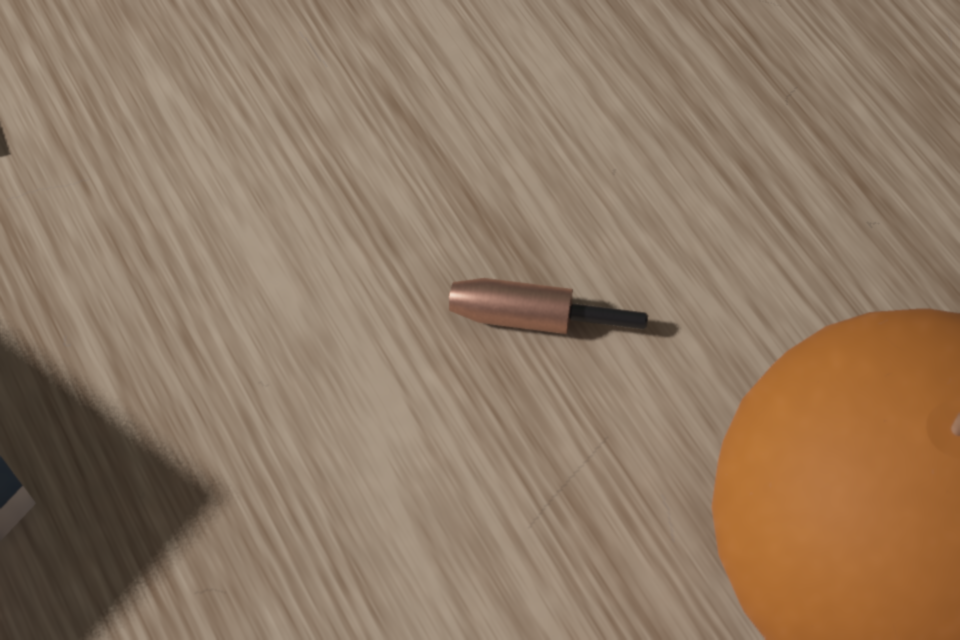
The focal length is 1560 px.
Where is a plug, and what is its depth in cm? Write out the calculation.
Location: (532, 306)
Opposite edges: (450, 296), (647, 321)
Apparent size = √((647 − 450)² + (321 − 296)²) = 199 px
True size ≈ 4.5 cm
Depth = focal length × true size ÷ apparent size = 1560 × 4.5 ÷ 199 = 35.3 cm
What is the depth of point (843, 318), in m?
0.362
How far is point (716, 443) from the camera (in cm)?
34.7
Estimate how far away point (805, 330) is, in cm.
36.0
